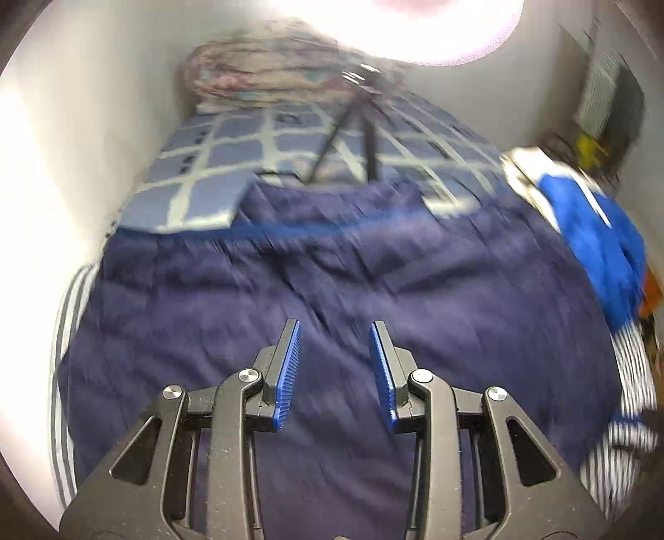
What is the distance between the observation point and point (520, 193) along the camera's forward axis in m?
0.30

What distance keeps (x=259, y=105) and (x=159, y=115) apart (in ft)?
1.08

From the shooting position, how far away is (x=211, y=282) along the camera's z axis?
214 mm

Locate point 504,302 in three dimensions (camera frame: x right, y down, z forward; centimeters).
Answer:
(18.4, 3.9, 23.1)

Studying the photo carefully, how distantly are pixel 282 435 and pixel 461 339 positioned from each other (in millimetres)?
171

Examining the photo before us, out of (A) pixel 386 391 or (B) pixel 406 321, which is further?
(B) pixel 406 321

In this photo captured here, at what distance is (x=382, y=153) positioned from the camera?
49.5 centimetres

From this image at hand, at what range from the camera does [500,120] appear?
3.919 feet

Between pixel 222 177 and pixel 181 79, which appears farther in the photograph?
pixel 181 79

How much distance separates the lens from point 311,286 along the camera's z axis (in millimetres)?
227

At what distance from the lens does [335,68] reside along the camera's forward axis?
24.76 inches

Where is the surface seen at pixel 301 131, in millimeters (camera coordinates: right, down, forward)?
(-80, -321, 539)

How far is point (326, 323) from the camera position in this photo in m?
0.21

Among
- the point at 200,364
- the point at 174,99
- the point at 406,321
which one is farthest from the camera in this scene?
the point at 174,99

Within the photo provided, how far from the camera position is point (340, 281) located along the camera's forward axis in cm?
23.4

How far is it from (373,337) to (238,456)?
0.07 meters

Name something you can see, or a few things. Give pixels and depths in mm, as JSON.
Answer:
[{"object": "blue-and-white checked bedspread", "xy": [233, 179], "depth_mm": 393}, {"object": "black tripod", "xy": [369, 140], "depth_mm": 286}]

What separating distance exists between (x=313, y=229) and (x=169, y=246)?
15.7 centimetres
